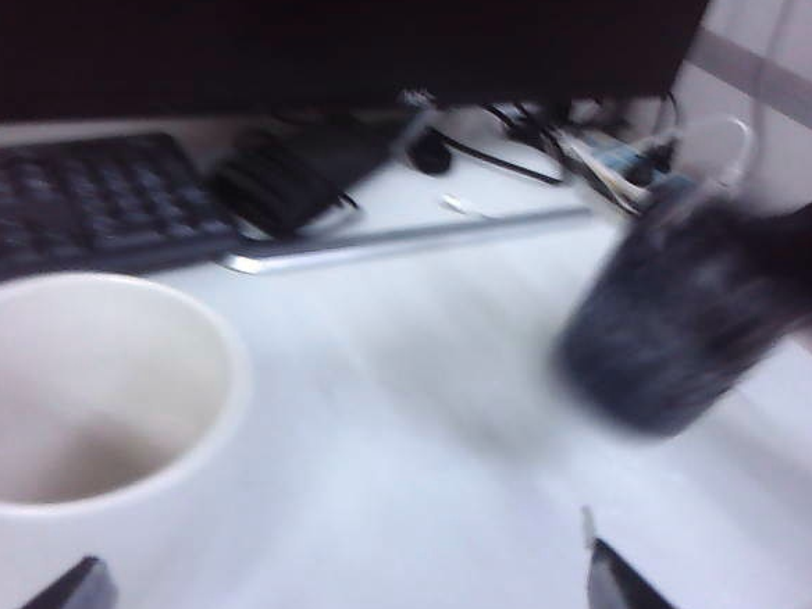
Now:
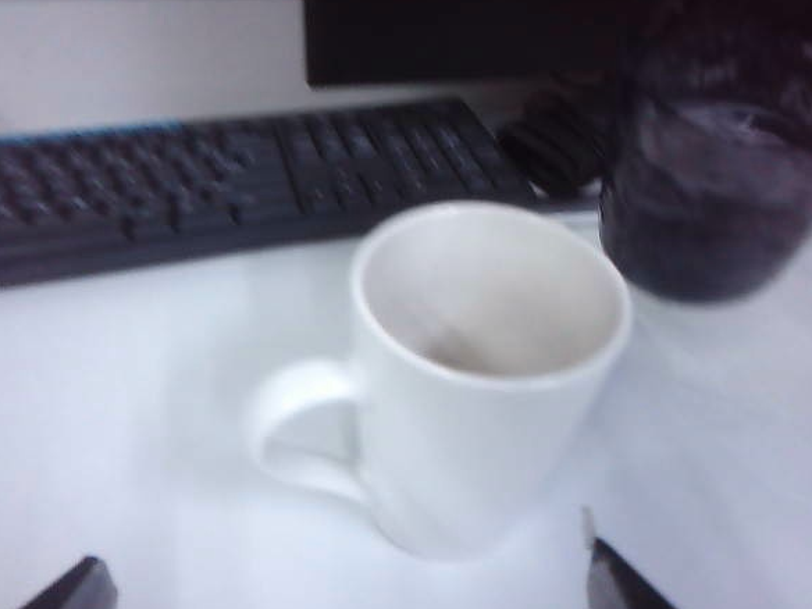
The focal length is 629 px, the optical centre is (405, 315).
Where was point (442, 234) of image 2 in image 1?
[39, 309]
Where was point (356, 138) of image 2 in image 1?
[30, 179]
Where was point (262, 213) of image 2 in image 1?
out of view
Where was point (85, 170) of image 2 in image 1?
out of view
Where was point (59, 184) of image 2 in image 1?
out of view
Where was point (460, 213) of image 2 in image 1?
[58, 283]
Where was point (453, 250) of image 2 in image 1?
[61, 327]
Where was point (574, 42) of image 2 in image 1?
[264, 81]
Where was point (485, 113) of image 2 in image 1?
[197, 149]
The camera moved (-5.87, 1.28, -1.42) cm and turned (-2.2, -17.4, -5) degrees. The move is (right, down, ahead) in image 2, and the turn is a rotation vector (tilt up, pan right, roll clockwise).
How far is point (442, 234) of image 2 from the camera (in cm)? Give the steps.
Same point in image 1: (39, 309)
Lens distortion: small
Corrected for the turn = (39, 309) rotated by (2.2, 17.4, 5) degrees = (264, 266)
Disparity in x = 264 - 442 = -178 px
Pixels from centre = 264 - 405 = -141 px
Depth = (focal length * move right - pixels from centre * move ahead) / disparity = (629 * (-5.87) - (-141) * (-1.42)) / (-178) = (-3692.23 - 200.22) / (-178) = -3892.45 / (-178) = 21.9 cm
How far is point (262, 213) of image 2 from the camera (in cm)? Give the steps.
Same point in image 1: out of view, so can't triangulate
Depth ≈ 37.4 cm
